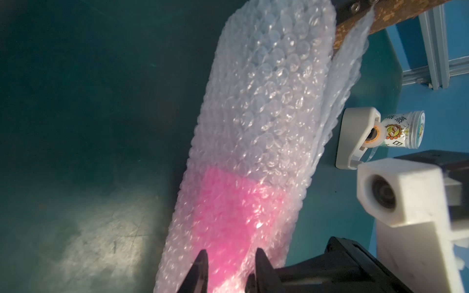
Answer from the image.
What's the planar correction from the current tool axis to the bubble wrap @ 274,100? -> 1.0 in to the right, then 2.7 in up
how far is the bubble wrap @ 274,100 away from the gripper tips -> roughly 3.2 in
